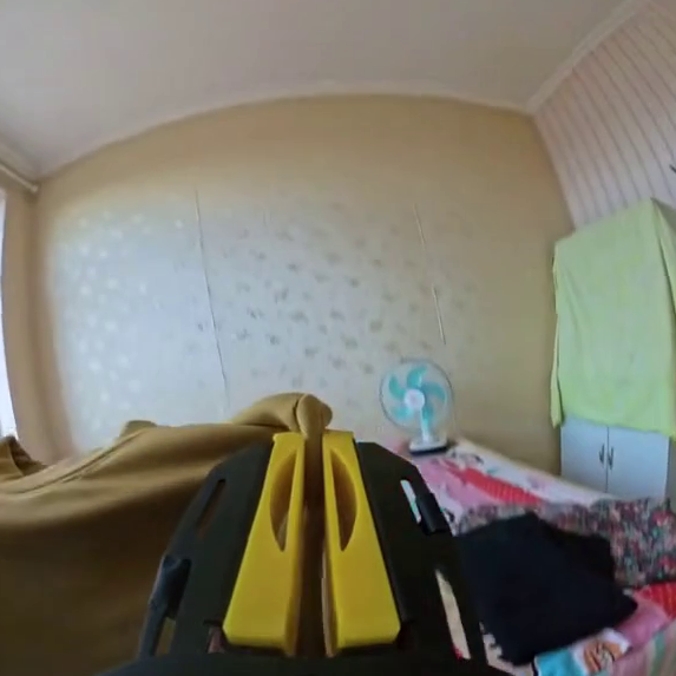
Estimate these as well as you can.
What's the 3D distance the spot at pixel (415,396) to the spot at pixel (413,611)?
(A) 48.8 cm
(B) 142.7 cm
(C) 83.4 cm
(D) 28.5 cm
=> (B) 142.7 cm
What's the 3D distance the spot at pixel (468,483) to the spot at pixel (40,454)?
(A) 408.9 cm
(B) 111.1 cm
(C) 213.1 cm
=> (C) 213.1 cm
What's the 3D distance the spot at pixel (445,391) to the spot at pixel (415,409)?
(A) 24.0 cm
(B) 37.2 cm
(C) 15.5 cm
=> (C) 15.5 cm
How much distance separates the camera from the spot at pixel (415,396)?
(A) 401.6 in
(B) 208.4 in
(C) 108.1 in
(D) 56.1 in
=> (D) 56.1 in
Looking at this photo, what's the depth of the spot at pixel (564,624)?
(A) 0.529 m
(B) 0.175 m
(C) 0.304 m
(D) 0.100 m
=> (C) 0.304 m
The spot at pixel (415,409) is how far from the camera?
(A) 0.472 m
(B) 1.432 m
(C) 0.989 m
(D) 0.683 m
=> (B) 1.432 m
